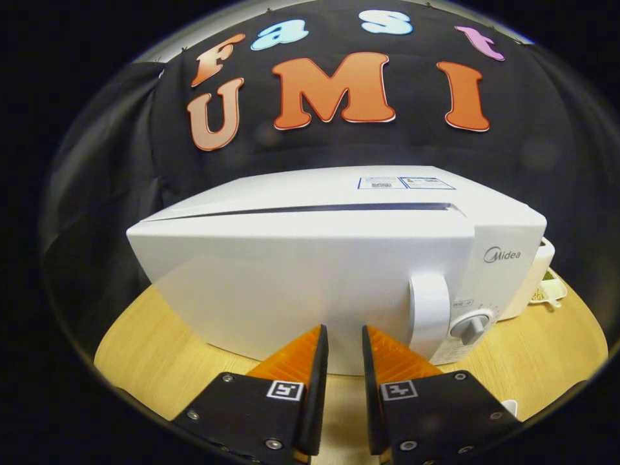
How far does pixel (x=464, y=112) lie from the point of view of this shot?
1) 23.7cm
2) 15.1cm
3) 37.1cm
3) 37.1cm

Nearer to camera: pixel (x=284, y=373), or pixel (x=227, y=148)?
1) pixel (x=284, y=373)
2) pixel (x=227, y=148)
1) pixel (x=284, y=373)

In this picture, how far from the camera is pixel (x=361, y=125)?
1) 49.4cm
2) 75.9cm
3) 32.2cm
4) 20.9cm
1) 49.4cm

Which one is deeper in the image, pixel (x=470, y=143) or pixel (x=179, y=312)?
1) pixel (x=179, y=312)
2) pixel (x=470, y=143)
2) pixel (x=470, y=143)

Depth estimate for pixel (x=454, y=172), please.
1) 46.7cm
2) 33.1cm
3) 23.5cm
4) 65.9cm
1) 46.7cm

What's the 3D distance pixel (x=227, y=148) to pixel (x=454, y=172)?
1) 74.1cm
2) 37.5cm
1) 74.1cm

